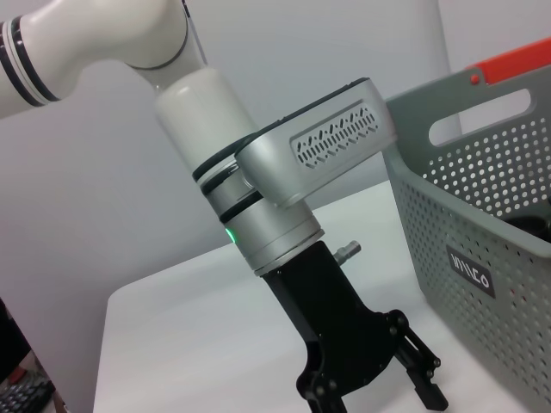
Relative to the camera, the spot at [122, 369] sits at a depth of 0.574 metres.
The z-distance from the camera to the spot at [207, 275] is 0.711 metres.
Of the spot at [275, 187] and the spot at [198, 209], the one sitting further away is the spot at [198, 209].
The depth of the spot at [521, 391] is 0.355 metres.
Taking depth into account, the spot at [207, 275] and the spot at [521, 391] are 0.443 metres apart.
